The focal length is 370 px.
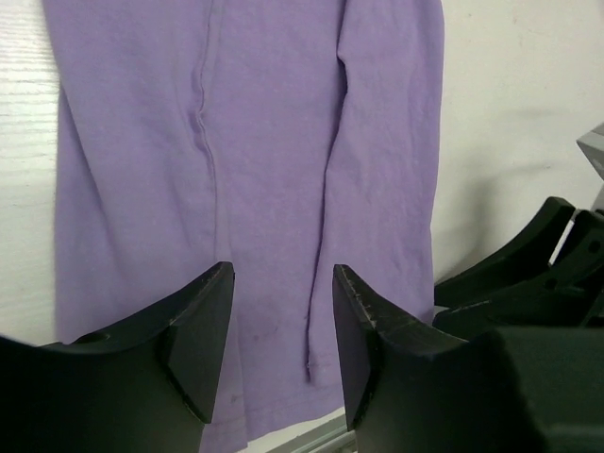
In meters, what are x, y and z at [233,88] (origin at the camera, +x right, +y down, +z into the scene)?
(-0.035, -0.082, 0.214)

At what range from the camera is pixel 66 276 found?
181 mm

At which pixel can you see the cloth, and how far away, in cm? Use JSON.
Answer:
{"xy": [255, 142], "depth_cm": 22.3}

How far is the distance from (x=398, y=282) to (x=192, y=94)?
19.8 cm

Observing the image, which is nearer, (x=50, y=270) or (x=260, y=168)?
(x=50, y=270)

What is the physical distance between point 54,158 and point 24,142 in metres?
0.013

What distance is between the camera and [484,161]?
1.081 ft

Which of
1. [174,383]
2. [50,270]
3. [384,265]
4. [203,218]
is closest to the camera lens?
[174,383]

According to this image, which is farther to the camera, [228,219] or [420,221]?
[420,221]

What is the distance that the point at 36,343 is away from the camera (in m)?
0.177

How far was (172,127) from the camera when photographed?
19.9 cm

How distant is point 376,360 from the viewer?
7.0 centimetres

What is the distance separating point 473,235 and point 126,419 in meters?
0.326

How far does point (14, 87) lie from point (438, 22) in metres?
0.285

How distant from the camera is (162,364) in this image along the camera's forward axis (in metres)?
0.075

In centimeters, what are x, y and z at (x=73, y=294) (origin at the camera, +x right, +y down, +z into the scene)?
(-11.0, 3.2, 18.3)

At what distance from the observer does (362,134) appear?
260mm

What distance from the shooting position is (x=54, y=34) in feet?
0.561
